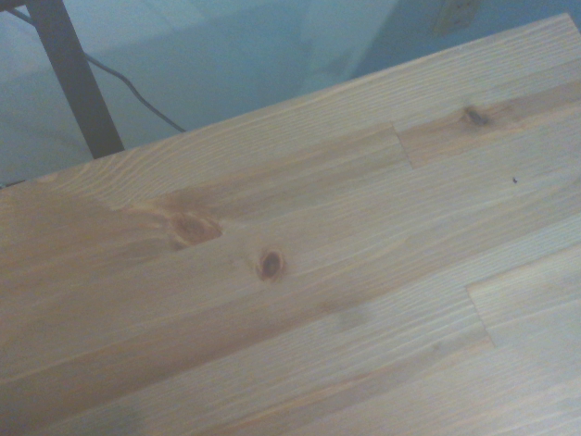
How far is pixel (448, 366) from where the picture was taken? I need it in meters. Format: JSON
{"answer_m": 0.383}

Find the depth of pixel (567, 356). I need it in meters. Format: JSON
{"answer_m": 0.389}

Depth reading at pixel (9, 389)? I need it in meters. Format: JSON
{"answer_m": 0.365}

